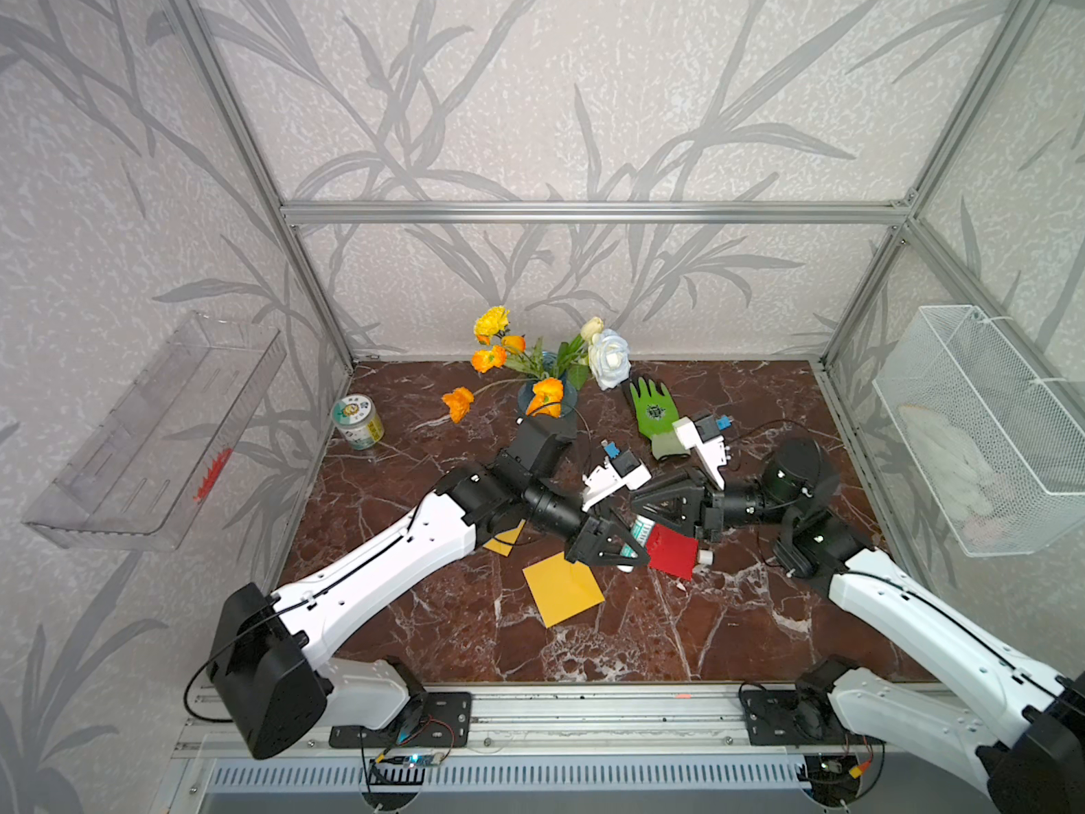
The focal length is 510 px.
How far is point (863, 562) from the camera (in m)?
0.539
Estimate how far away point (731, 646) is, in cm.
82.3
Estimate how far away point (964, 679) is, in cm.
44.5
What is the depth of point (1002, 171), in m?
0.789
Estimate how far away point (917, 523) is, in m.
0.977
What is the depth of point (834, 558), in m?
0.547
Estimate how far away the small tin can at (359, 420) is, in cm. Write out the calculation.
Endpoints: (342, 396), (376, 443)
Actual span ~ 11.9 cm
Span in the image = sqrt((376 - 342)**2 + (443 - 396)**2) = 58 px
Distance = focal length * actual span / span in the image = 510 * 11.9 / 58 = 104.6 cm
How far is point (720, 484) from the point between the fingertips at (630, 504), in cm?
11.1
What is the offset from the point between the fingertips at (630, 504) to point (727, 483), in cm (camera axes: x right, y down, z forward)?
11.2, -3.0, -2.6
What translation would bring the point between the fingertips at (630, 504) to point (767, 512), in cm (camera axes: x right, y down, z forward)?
15.9, 0.5, -2.6
